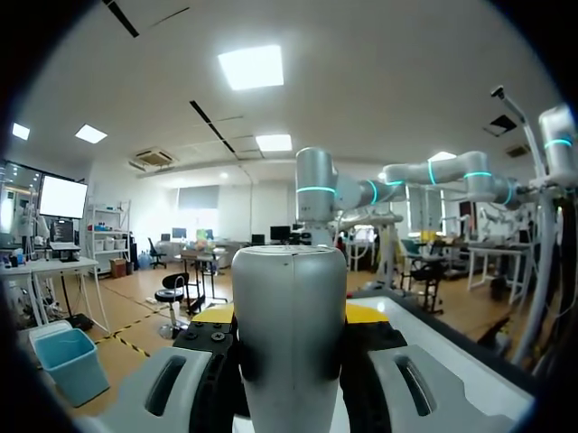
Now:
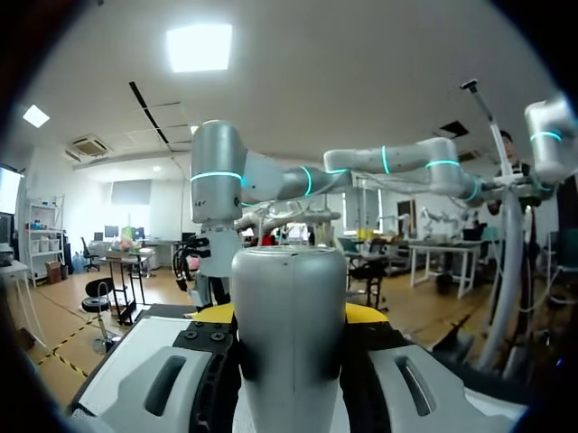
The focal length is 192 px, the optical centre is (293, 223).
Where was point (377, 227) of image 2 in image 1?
[440, 229]
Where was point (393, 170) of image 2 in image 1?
[438, 182]
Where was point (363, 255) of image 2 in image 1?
[424, 257]
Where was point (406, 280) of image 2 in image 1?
[464, 284]
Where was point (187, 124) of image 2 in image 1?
[252, 135]
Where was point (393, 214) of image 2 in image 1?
[455, 215]
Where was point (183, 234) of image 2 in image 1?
[253, 236]
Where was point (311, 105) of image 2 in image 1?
[367, 111]
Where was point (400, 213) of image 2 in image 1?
[462, 214]
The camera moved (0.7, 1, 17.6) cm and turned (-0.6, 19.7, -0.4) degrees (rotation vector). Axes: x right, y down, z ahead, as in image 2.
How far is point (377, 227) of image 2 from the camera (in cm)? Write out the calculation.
In image 1: (440, 229)
Lens distortion: too large to triangulate
Estimated depth ≈ 477.0 cm
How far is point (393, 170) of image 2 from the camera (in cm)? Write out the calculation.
In image 1: (438, 182)
Lens distortion: too large to triangulate
Estimated depth ≈ 56.1 cm
